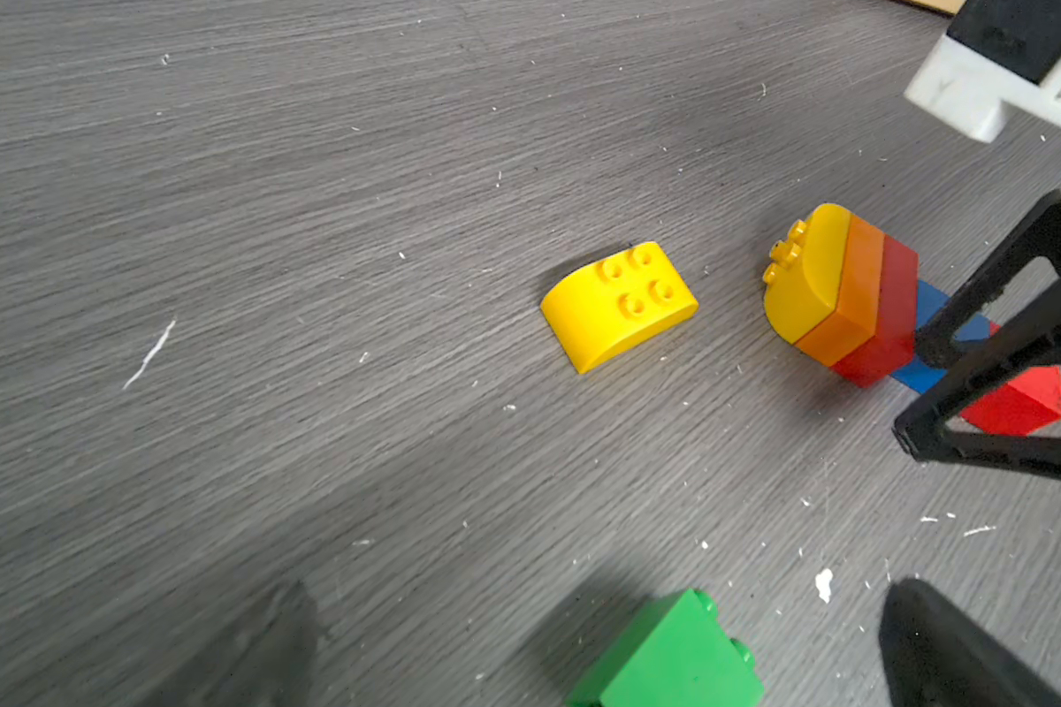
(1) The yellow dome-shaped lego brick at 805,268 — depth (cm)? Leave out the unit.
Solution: 25.6
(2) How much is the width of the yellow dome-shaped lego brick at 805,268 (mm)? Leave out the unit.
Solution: 31
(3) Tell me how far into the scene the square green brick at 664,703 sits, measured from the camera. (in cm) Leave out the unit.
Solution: 15.2
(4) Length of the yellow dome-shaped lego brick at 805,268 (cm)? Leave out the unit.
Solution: 5.7
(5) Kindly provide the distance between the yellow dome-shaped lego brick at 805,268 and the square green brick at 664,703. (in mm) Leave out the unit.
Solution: 166
